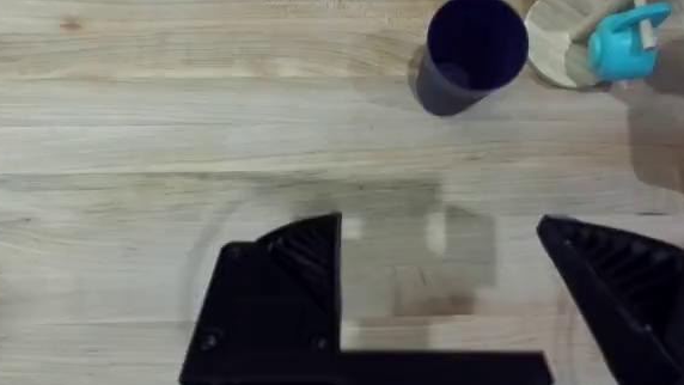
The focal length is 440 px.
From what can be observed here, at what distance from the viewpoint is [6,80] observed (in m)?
0.418

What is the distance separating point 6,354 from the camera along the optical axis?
39.3 cm

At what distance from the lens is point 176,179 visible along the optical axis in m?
0.410

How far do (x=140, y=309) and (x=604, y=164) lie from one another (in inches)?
17.99

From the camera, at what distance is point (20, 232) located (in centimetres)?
40.4

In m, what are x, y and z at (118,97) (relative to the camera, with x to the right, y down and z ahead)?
(-0.213, -0.091, 0.417)

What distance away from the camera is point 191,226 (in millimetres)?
406

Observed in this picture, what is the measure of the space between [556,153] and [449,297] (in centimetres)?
17.2

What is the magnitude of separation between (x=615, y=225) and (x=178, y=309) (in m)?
0.415

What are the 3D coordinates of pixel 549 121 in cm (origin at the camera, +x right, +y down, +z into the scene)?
(20.0, -6.9, 42.1)

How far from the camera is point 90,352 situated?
15.62 inches

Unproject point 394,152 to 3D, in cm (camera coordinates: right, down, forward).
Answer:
(5.0, -3.8, 41.5)

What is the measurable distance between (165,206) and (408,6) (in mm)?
303

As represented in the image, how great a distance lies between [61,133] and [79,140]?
0.73 inches

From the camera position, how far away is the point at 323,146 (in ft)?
1.362

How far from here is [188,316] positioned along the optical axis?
1.311 ft

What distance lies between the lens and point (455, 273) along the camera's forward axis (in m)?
0.404

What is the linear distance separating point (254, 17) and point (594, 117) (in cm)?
34.5
